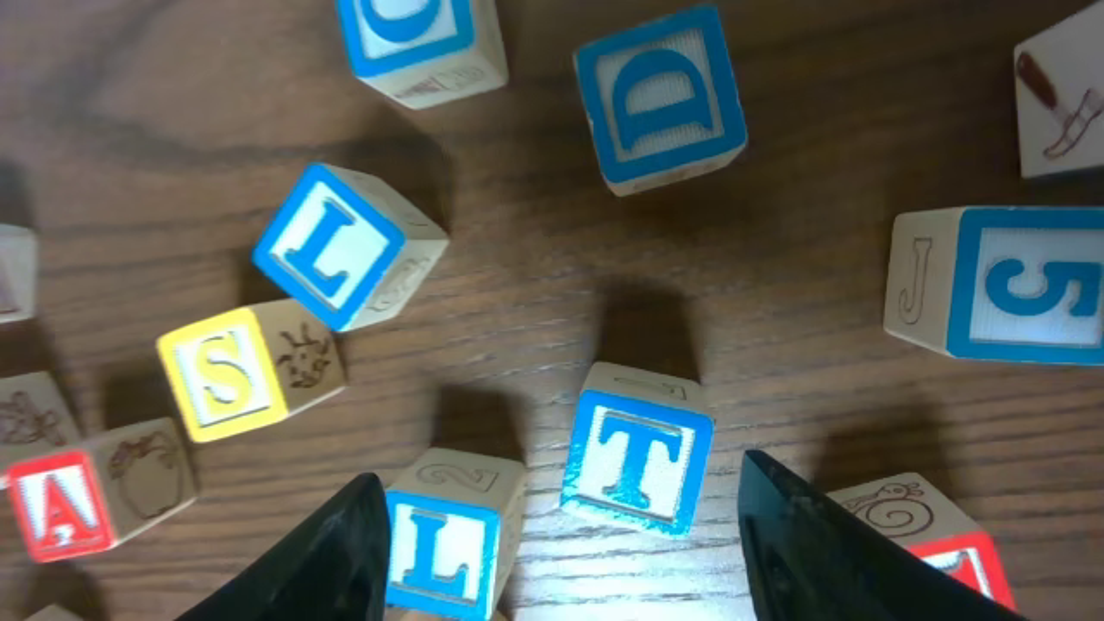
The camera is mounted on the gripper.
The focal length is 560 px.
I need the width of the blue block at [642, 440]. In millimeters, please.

30

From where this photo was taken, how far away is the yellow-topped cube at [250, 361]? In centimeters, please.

13.9

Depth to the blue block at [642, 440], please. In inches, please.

4.9

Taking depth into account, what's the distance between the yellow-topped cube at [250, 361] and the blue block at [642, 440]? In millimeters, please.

98

